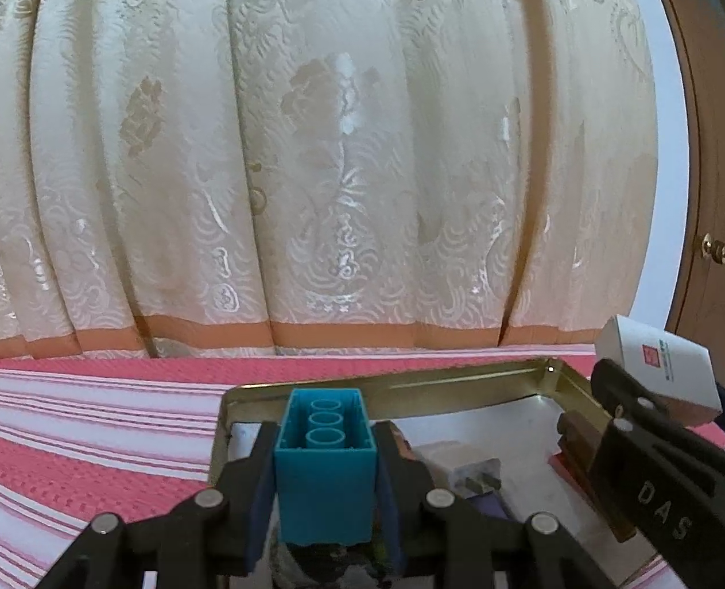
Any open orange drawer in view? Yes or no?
no
Please report the distance between the lens and the surface at 101,307. Round it.
30 cm
Where in the image do you see a cream patterned curtain, and how far from the camera (in cm)?
219,152, 28 cm
Where in the image do you see the gold-rimmed tray, and how far from the camera (in cm)?
449,384, 27 cm
